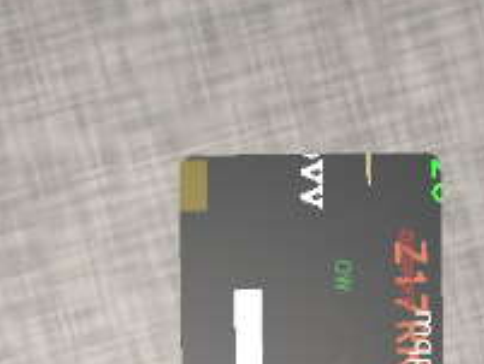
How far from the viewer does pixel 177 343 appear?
0.692 feet

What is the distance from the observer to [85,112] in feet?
0.683

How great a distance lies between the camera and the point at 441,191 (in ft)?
0.704

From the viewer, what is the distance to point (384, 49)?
21.3cm

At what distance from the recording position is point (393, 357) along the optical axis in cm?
21.4

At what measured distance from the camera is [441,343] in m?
0.215

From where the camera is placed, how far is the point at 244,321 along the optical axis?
0.692 ft
